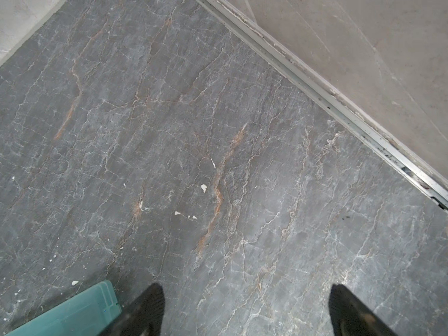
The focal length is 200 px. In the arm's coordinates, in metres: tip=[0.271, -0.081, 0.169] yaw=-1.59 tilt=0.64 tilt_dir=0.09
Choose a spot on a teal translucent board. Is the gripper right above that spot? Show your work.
Teal translucent board: pixel (61, 331)
Where the gripper would land: (261, 245)
Error right in the picture ≈ -0.250 m
Error up in the picture ≈ -0.100 m
Picture right, in the arm's axes = (cos(yaw), sin(yaw)) = (cos(-1.59), sin(-1.59)) = (-0.019, -1.000)
Picture up, in the arm's axes = (-sin(yaw), cos(yaw)) = (1.000, -0.019)
Move = error right · picture right + error up · picture up = -0.250 · (-0.019, -1.000) + (-0.100) · (1.000, -0.019) = (-0.095, 0.252) m
Goal = tip + move = (0.271, -0.081) + (-0.095, 0.252) = (0.176, 0.171) m
Distance to move = √((-0.095)² + 0.252²) = 0.269 m
Lined up (within 0.02 m)? 0.269 ≥ 0.02, so no
